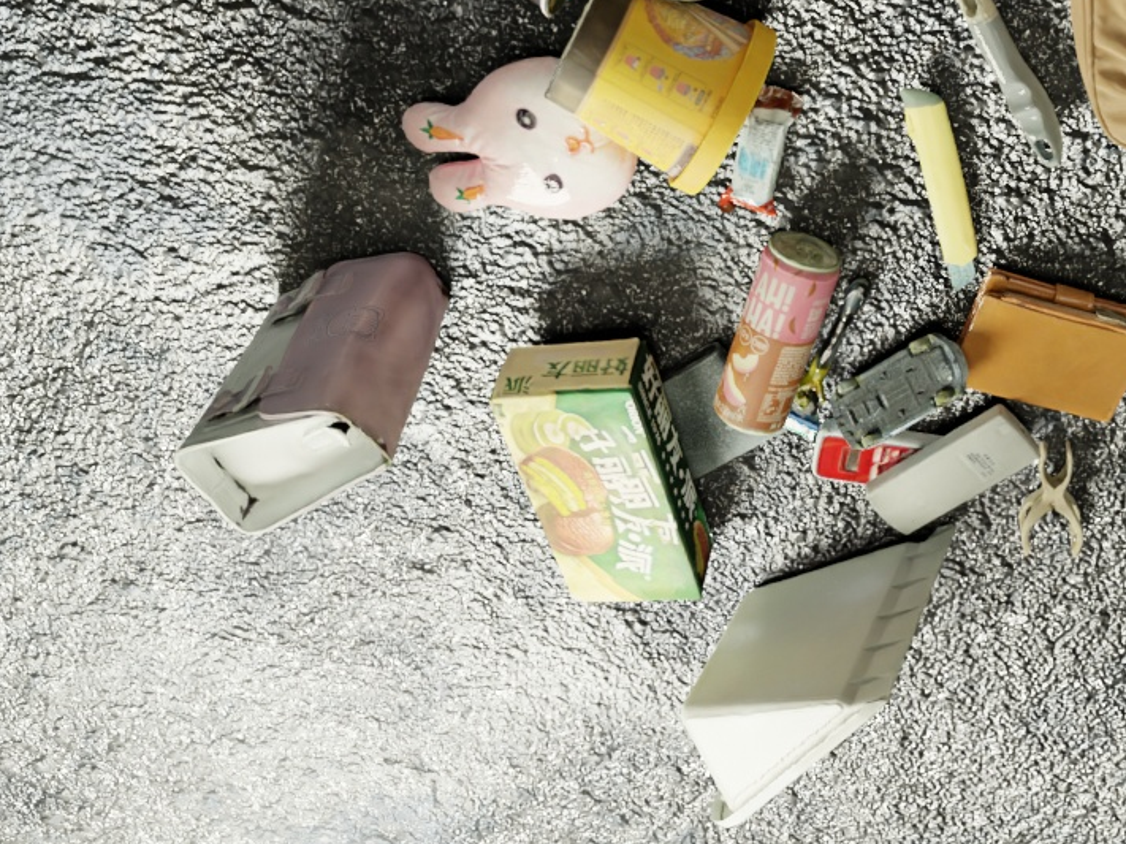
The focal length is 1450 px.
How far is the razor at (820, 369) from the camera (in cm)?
110.4
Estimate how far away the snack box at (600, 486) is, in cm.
115.1
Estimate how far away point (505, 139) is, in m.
0.98
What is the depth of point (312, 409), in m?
0.99
